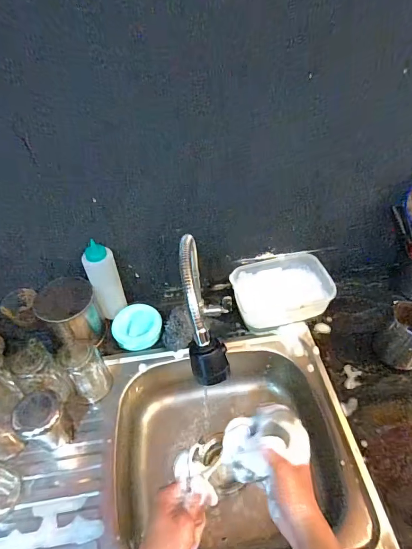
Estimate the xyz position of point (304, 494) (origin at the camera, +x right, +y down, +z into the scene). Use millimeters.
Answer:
(114, 255, 415)

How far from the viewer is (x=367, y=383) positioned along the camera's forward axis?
2.216 feet

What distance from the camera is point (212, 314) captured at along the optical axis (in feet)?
2.440

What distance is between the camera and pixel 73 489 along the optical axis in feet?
2.033

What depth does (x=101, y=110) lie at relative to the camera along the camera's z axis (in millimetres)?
712

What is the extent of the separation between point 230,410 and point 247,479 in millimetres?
325

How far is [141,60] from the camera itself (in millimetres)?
691

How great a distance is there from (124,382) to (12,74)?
0.619m

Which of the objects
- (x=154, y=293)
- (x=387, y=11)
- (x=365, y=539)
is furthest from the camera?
(x=154, y=293)

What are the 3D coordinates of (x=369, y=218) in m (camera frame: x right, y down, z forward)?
(0.363, -0.124, 0.796)

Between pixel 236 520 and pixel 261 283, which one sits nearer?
pixel 236 520

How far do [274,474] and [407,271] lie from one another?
57.3 centimetres

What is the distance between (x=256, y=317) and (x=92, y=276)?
0.345 meters

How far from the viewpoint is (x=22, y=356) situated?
0.629m

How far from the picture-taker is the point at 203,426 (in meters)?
0.752

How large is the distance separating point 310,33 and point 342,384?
0.648 metres

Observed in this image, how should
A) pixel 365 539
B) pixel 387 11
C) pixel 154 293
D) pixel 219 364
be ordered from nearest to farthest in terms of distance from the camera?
pixel 219 364, pixel 365 539, pixel 387 11, pixel 154 293

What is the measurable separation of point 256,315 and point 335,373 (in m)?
0.190

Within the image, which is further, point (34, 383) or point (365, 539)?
point (34, 383)

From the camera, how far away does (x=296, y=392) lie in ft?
2.346

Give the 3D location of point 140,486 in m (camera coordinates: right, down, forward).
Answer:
(-0.120, 0.392, 0.663)

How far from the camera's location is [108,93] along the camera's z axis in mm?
704

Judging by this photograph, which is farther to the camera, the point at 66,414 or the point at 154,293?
the point at 154,293
